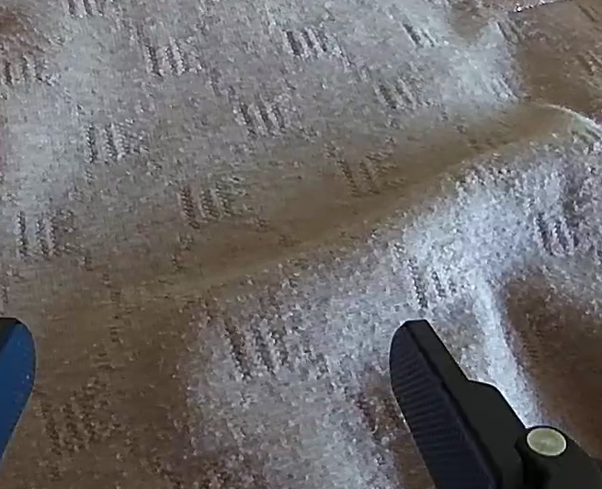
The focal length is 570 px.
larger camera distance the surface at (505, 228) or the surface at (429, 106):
the surface at (429, 106)
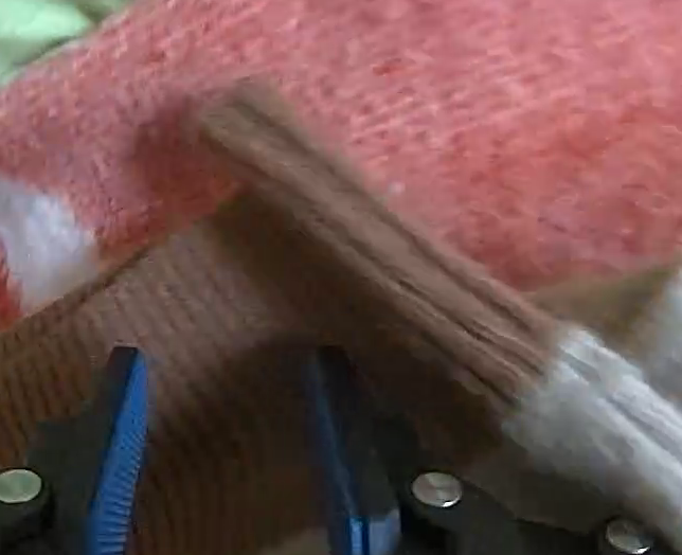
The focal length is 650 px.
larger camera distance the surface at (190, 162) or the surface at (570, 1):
the surface at (190, 162)
